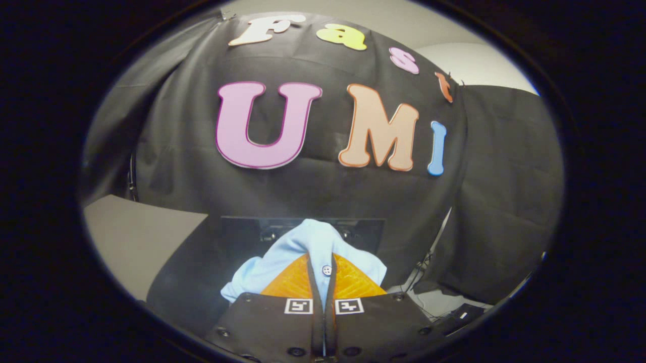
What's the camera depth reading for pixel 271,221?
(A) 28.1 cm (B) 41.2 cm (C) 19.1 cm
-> A
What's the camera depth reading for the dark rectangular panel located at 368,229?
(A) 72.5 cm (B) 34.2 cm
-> B
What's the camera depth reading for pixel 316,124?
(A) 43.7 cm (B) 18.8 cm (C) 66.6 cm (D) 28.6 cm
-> A
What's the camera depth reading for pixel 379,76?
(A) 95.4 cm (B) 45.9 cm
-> B
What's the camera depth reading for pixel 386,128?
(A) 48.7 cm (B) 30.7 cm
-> A
